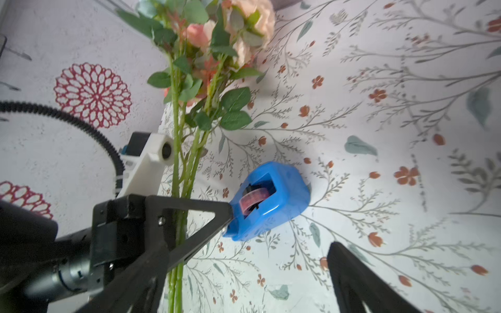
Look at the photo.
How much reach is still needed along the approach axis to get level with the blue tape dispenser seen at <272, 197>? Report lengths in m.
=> 0.083 metres
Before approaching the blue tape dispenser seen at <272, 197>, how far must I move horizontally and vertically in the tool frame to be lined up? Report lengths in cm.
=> 2.4 centimetres to the right, then 3.3 centimetres down
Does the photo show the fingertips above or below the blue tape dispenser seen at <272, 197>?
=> below
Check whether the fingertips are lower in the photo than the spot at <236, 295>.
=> no
